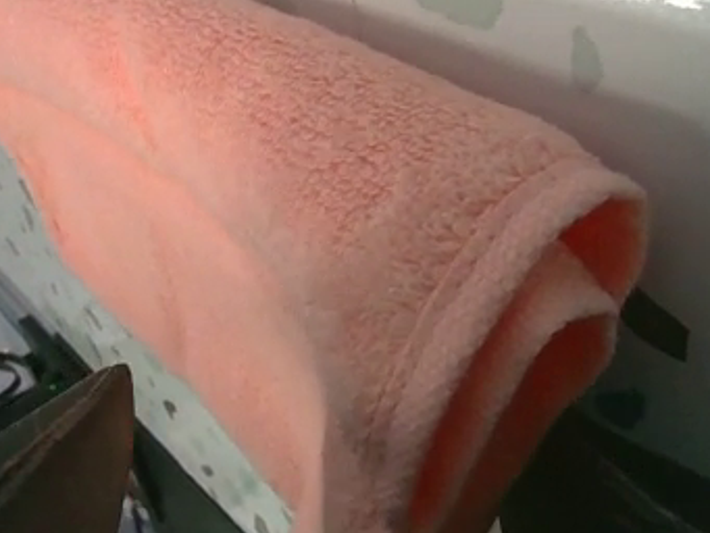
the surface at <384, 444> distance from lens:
0.10 metres
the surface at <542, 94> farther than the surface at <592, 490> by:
0.02 metres
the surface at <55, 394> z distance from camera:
0.51 metres
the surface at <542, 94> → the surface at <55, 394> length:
0.46 metres
